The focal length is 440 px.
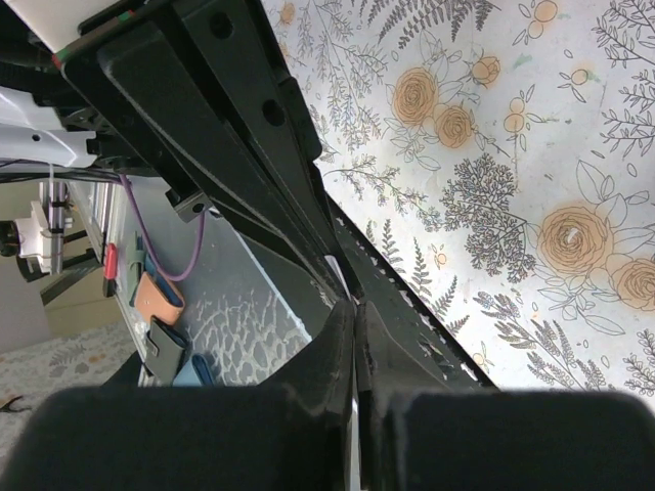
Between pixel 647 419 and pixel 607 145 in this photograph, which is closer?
pixel 647 419

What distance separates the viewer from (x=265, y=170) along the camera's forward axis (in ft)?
0.566

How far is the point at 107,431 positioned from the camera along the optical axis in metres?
0.032

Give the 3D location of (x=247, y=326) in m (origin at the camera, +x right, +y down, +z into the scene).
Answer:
(-0.094, 0.096, 0.529)

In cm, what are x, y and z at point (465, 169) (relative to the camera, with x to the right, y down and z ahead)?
(9.1, -5.0, 28.6)

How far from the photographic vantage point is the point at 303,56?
398 millimetres

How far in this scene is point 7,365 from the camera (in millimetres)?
2011

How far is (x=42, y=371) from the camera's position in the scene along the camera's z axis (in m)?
2.050

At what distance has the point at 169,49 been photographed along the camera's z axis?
14.4 centimetres

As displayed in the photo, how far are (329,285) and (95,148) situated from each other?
1.048 ft

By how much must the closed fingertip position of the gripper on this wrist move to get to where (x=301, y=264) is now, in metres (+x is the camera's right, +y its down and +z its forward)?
(-0.022, -0.011, 0.054)

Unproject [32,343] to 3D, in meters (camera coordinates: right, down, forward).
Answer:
(-1.350, 0.449, 2.108)

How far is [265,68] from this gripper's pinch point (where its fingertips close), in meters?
0.089

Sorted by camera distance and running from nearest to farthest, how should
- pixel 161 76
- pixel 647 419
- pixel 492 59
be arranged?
pixel 647 419 → pixel 161 76 → pixel 492 59

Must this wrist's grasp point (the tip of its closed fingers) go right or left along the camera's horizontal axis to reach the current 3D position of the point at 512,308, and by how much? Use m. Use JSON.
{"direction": "right", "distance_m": 0.107}

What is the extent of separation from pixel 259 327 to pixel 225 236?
11.7cm

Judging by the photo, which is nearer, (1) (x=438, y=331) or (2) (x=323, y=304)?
(1) (x=438, y=331)

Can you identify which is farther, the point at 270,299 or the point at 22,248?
the point at 22,248

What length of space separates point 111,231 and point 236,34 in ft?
2.879

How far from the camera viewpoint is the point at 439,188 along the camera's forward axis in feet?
0.996

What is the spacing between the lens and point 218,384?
607mm

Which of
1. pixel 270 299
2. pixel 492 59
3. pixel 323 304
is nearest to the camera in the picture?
pixel 492 59

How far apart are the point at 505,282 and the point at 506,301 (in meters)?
0.012

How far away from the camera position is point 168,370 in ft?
2.286

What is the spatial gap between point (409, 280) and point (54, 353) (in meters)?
2.317

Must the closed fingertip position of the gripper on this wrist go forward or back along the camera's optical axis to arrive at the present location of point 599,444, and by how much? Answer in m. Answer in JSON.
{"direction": "back", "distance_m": 0.120}

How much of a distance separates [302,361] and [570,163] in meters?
0.214
